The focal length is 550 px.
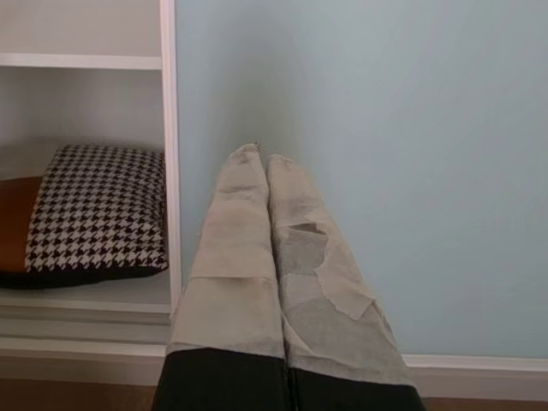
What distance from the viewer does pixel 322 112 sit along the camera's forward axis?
0.66m

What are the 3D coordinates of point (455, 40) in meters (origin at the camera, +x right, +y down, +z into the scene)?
(0.194, -0.178, 0.616)

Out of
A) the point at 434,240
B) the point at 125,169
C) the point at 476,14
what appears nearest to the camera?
the point at 476,14

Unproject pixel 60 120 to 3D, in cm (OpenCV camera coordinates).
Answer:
(-51.3, -20.5, 127.2)

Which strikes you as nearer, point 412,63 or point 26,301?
point 412,63

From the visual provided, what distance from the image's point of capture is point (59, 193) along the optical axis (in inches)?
38.46

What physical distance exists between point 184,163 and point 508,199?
1.379 ft

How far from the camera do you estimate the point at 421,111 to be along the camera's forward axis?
2.185ft

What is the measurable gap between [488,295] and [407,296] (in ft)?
0.39

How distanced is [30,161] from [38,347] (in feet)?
1.27

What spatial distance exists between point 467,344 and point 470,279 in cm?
14.3

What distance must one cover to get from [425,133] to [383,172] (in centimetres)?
7.0

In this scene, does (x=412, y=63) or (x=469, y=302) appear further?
(x=469, y=302)

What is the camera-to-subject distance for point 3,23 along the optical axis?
2.479 feet

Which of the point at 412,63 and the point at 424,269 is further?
the point at 424,269

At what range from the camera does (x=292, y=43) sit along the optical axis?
0.60m

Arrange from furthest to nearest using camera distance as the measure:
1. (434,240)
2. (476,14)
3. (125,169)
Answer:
(125,169), (434,240), (476,14)

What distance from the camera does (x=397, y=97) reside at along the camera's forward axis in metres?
0.65

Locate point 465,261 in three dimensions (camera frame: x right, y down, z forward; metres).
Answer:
(0.266, 0.079, 0.813)

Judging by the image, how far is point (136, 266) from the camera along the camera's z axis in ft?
2.96

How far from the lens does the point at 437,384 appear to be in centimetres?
95.1

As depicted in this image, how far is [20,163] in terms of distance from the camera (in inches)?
41.53

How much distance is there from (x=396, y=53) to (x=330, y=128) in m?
0.11
